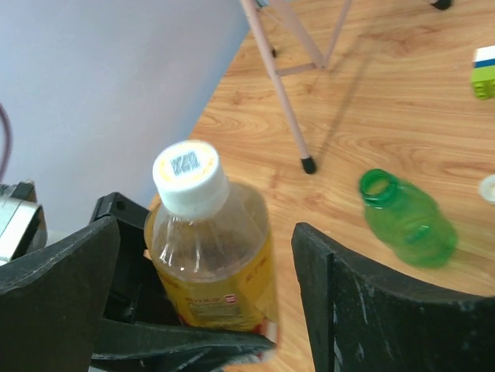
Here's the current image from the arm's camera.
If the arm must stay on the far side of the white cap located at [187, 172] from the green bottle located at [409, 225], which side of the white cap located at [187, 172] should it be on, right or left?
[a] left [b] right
[a] left
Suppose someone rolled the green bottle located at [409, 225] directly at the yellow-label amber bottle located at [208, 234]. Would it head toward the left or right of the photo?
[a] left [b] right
[a] left
